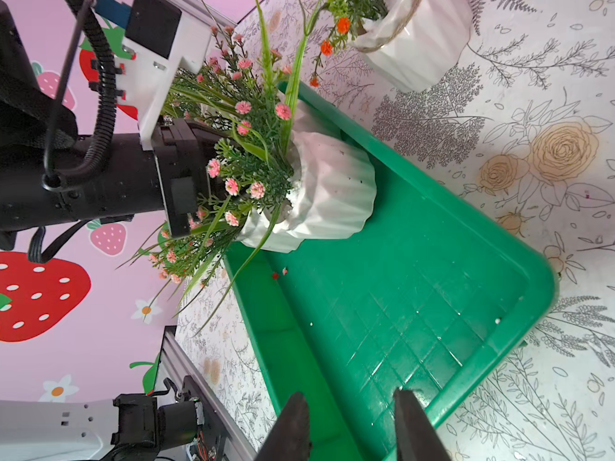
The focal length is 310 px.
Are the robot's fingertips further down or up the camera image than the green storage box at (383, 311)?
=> down
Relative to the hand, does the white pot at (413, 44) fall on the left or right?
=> right
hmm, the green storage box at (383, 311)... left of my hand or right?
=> right
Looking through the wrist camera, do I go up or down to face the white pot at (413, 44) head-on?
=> up
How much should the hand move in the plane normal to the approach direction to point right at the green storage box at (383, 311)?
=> 1.2 inches right, 4.1 inches down
